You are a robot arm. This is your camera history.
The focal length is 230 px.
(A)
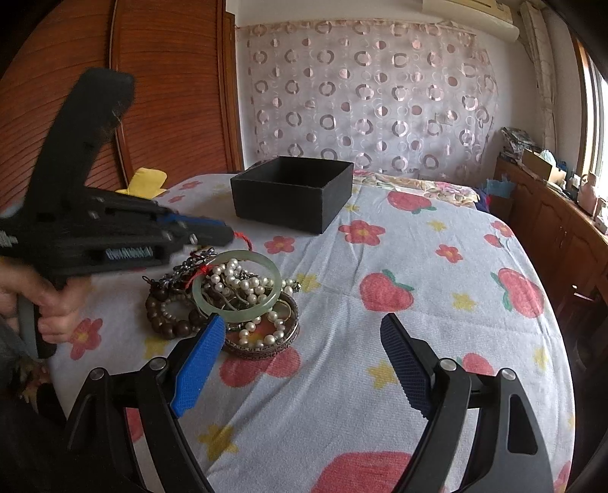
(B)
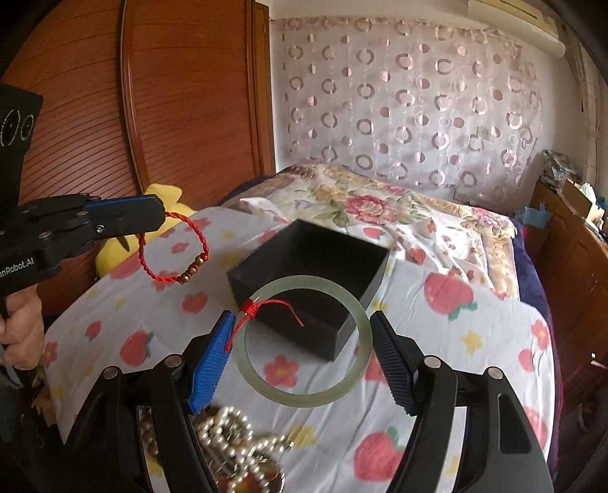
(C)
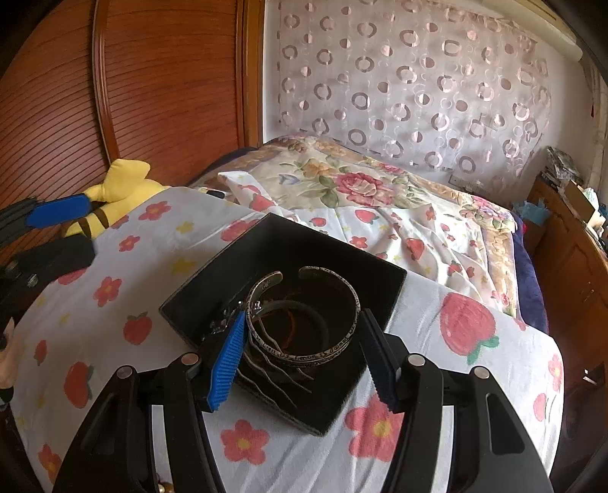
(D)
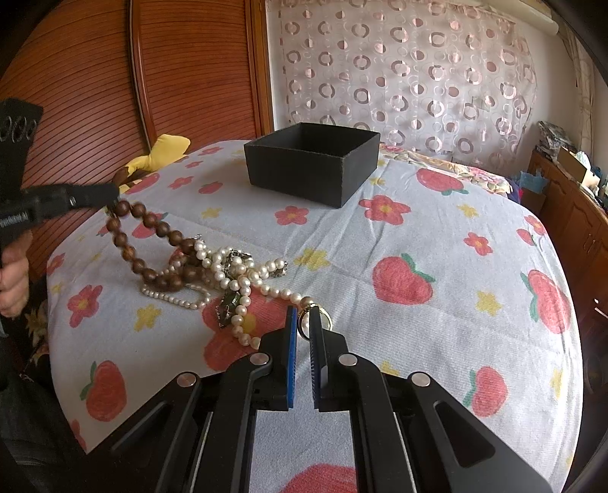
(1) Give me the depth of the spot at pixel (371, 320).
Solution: 14.0 cm
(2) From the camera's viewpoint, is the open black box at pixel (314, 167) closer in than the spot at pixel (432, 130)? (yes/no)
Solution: yes
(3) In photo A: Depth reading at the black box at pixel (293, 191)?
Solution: 24.5 cm
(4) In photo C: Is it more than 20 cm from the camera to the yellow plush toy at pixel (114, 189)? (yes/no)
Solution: yes
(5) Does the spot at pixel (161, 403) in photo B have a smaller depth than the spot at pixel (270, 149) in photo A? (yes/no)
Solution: yes
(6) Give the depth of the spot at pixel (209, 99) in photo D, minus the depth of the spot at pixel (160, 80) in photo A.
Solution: 20.8 cm
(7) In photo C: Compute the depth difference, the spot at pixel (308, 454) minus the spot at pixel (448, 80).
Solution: -94.0 cm
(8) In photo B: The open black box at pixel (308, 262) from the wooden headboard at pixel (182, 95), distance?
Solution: 91.4 cm
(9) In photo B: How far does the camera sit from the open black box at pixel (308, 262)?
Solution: 31.0 cm
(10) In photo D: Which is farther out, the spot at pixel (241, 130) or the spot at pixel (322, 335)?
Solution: the spot at pixel (241, 130)
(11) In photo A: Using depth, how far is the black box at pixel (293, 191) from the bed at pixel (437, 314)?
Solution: 18.6 cm
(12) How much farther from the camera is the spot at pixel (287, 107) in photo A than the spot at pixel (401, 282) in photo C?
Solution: 168.9 cm
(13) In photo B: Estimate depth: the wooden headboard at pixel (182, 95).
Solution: 69.4 cm
